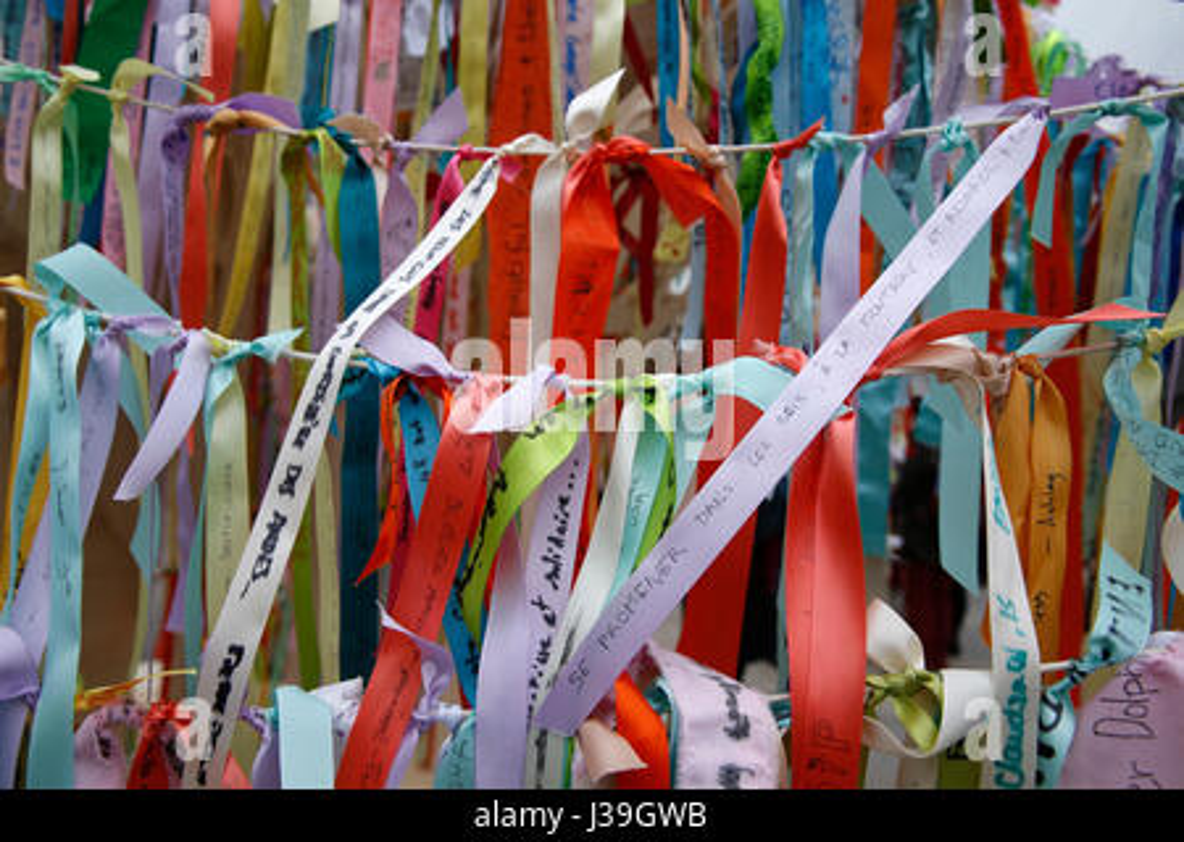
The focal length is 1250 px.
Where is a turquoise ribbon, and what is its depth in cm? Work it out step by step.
Location: (361, 419)
Edges: (335, 130), (361, 672)
Size in the image = √((361 - 335)² + (672 - 130)²) = 543 px
True size ≈ 28.9 cm
Distance from the camera = focal length · true size / size in the image = 1250 · 28.9 / 543 = 66.5 cm
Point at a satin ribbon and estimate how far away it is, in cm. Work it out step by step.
Location: (759, 448)
Edges: (543, 722), (1037, 117)
Size in the image = √((1037 - 543)² + (722 - 117)²) = 781 px
True size ≈ 33.8 cm
Distance from the camera = focal length · true size / size in the image = 1250 · 33.8 / 781 = 54.1 cm
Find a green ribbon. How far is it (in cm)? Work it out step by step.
Location: (909, 701)
Edges: (869, 677), (937, 727)
Size in the image = √((937 - 869)² + (727 - 677)²) = 84 px
True size ≈ 3.8 cm
Distance from the camera = focal length · true size / size in the image = 1250 · 3.8 / 84 = 56.5 cm
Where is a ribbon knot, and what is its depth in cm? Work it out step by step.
Location: (251, 348)
Edges: (214, 351), (301, 332)
Size in the image = √((301 - 214)² + (351 - 332)²) = 89 px
True size ≈ 4.3 cm
Distance from the camera = focal length · true size / size in the image = 1250 · 4.3 / 89 = 60.4 cm
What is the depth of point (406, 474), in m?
0.596
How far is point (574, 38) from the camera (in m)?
0.811
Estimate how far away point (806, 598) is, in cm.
55.3
